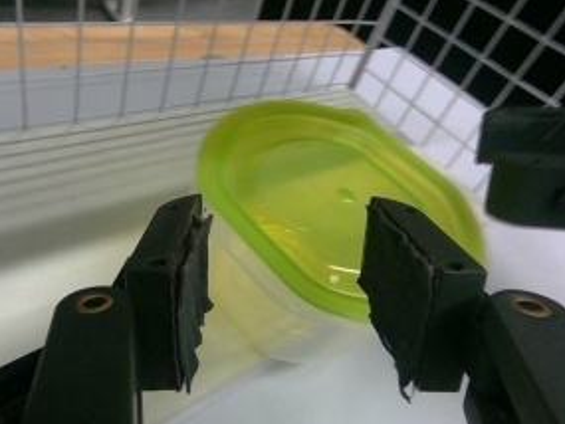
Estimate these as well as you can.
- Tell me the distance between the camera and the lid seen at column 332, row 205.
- 6.3 inches
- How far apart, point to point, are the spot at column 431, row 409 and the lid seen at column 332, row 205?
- 4.3 inches
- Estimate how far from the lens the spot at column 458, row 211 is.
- 6.8 inches
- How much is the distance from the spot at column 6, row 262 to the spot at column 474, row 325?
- 6.2 inches
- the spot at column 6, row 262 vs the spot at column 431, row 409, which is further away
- The spot at column 431, row 409
